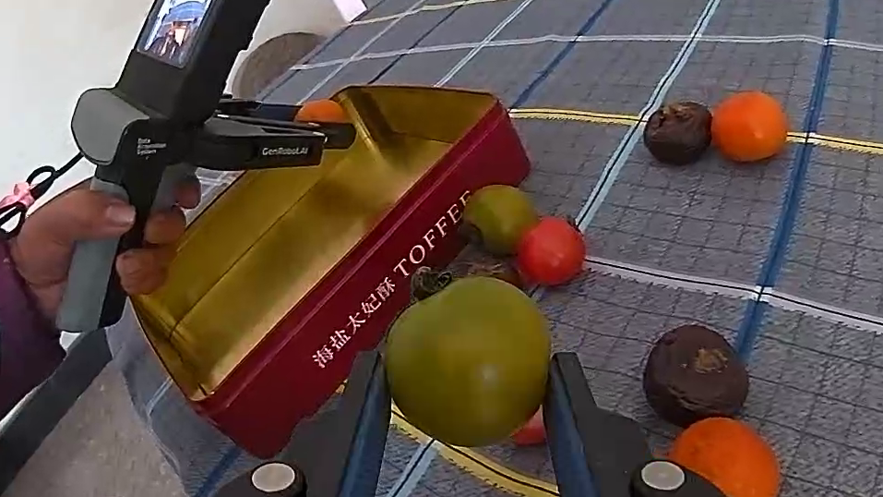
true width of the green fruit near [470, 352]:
0.034 m
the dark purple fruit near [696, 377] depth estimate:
0.178 m
